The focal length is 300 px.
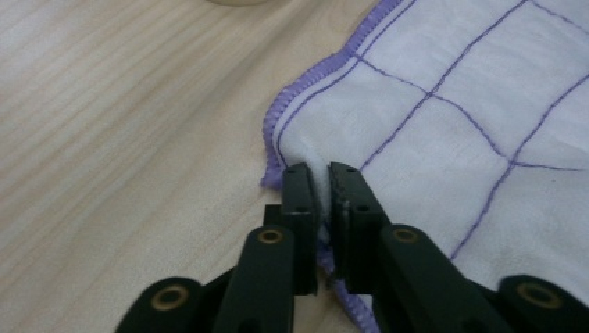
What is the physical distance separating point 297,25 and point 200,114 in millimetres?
64

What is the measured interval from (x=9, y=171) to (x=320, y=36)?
0.138 metres

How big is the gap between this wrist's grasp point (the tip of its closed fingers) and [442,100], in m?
0.058

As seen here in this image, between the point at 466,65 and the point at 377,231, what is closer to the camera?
the point at 377,231

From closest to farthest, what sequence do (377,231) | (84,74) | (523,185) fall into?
(377,231), (523,185), (84,74)

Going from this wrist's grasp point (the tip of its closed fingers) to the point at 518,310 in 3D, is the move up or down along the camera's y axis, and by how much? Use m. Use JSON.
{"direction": "down", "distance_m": 0.017}

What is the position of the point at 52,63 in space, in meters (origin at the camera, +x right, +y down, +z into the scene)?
(-0.105, -0.045, 0.130)

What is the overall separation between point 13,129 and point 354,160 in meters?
0.133

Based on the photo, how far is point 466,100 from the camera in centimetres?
11.9

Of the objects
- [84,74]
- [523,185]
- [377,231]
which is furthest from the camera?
[84,74]

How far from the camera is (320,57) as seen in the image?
137 mm

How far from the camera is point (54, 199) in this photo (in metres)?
0.110

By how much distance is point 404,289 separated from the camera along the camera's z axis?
0.185 feet

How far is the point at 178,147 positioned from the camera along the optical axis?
0.119 m

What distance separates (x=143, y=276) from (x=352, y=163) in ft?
0.266

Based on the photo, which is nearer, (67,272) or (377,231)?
(377,231)

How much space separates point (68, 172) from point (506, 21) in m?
0.208

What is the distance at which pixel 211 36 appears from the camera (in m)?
0.138

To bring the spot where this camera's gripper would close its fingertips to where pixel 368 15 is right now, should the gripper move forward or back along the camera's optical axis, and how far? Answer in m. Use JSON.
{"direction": "forward", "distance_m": 0.032}

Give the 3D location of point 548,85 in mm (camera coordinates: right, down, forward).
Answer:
(116, -37, 137)

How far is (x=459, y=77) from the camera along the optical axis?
137 mm

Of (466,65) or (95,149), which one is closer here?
(95,149)

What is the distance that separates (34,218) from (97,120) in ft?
0.139

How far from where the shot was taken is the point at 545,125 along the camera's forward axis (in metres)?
0.114

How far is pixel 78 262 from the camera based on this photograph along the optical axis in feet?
0.338

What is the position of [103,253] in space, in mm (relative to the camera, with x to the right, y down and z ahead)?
(-67, 30, 105)

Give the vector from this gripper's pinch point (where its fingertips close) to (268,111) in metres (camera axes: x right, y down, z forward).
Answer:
(-0.020, -0.030, 0.013)
